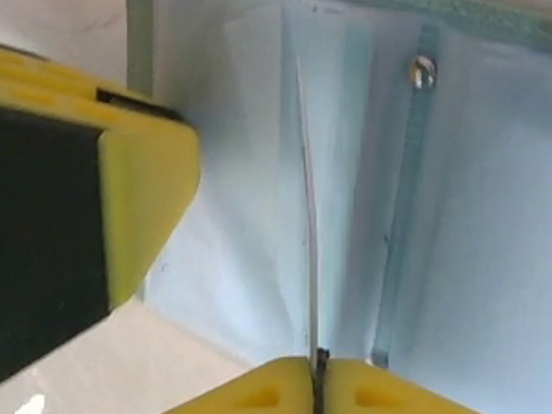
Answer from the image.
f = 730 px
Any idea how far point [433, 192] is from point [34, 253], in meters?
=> Around 0.073m
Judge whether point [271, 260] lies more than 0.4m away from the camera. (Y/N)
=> N
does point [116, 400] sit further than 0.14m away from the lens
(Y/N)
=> Y
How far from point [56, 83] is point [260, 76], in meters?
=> Around 0.043m
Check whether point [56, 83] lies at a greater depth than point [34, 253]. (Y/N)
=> Y
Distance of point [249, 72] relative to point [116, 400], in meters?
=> Around 0.139m
